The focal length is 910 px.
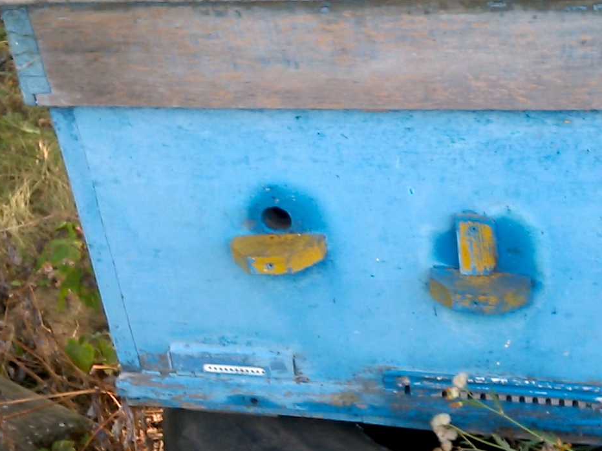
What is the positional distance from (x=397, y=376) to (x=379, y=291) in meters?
0.20

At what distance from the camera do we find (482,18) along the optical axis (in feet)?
4.58

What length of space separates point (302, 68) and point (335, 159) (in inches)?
7.4

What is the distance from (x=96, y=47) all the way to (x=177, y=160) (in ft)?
0.83

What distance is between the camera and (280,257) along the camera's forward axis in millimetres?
1711

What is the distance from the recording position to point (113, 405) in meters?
2.76

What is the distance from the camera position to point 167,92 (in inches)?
64.1

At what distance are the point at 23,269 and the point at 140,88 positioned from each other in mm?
1805

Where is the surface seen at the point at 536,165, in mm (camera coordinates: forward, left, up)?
(1532, -404, 102)

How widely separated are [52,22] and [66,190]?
2.01m

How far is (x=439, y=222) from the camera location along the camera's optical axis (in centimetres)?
165

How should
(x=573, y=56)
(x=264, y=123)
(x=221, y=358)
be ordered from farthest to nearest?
(x=221, y=358) → (x=264, y=123) → (x=573, y=56)

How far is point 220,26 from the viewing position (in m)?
1.53

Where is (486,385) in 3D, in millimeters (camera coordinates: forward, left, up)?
(1807, -370, -320)

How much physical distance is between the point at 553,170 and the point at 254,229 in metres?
0.58

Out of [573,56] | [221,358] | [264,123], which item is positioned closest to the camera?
[573,56]

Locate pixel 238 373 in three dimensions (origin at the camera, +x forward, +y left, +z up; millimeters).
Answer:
(1970, 127, -310)

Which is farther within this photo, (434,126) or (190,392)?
(190,392)

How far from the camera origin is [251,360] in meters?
1.94

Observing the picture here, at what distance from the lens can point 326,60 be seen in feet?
4.93

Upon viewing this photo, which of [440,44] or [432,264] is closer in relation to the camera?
[440,44]

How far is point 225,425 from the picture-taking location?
2081mm
